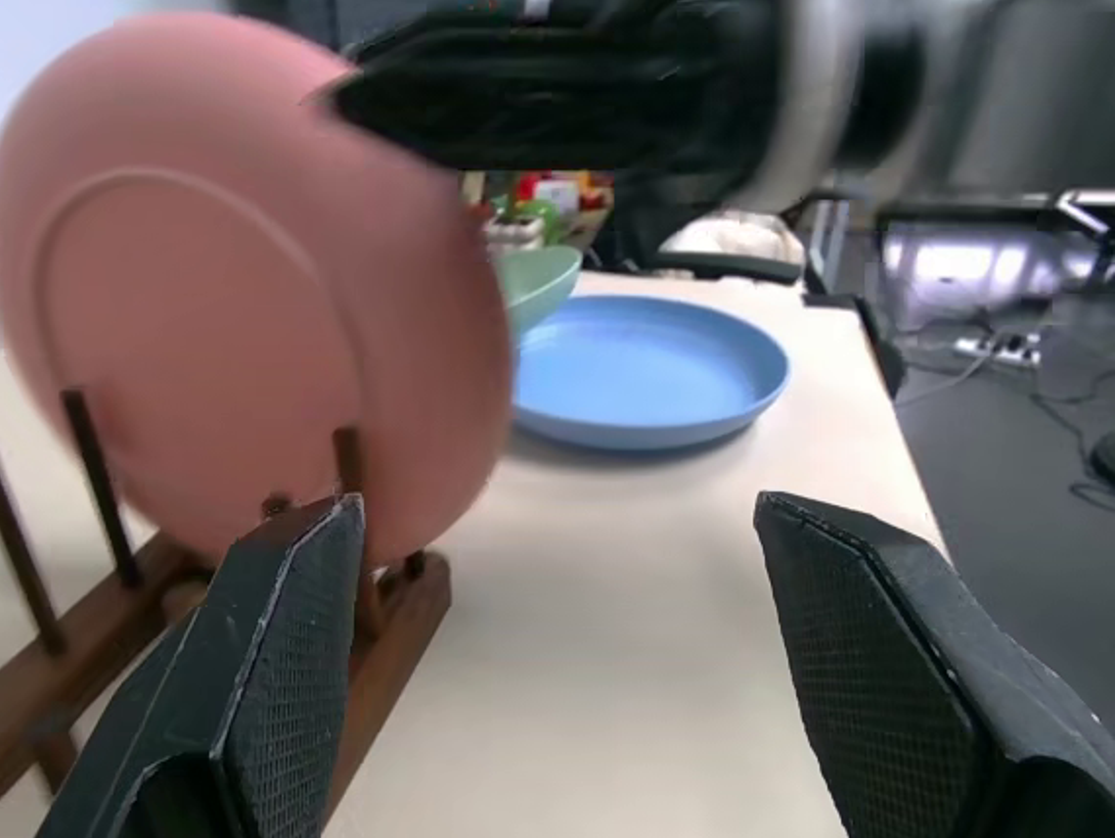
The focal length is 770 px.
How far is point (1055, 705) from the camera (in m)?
0.060
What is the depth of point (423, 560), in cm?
30.0
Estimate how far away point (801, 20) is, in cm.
17.1
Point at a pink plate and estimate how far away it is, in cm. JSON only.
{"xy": [251, 282], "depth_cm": 22.0}
